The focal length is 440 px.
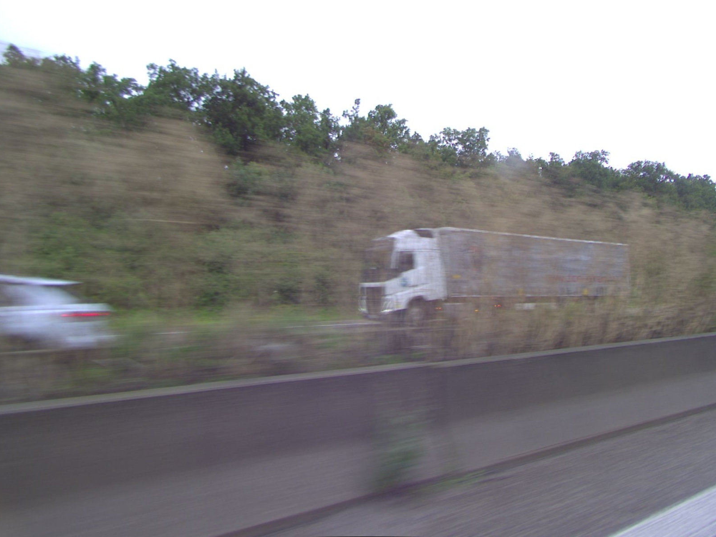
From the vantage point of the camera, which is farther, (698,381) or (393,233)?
(698,381)

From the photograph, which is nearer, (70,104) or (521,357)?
(70,104)

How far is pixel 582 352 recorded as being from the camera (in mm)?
4299

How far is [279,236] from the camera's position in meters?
3.12

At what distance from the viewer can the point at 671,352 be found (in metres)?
5.00

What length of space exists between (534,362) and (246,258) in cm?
266

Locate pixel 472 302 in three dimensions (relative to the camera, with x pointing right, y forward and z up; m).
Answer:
(1.11, 4.23, -0.31)

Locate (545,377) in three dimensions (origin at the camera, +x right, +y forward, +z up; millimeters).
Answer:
(1735, 4021, -971)

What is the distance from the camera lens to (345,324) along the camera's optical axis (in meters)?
3.98

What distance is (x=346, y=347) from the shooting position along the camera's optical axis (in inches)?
155

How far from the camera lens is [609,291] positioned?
565 centimetres

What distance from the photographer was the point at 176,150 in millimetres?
3124

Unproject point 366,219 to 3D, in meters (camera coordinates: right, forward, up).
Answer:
(0.09, 4.46, 0.48)

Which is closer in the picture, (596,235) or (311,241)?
(311,241)

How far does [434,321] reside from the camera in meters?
4.04

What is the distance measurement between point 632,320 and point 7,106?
610cm

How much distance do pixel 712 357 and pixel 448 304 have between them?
3.68m

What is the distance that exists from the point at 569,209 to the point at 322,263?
122 inches

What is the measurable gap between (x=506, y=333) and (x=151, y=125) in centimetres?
357

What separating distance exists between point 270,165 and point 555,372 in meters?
3.14

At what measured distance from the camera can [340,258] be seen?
4008 mm

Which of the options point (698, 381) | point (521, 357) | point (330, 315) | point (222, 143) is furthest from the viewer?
point (698, 381)

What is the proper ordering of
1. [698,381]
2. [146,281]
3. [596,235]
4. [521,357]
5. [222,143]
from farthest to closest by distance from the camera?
1. [698,381]
2. [596,235]
3. [521,357]
4. [146,281]
5. [222,143]
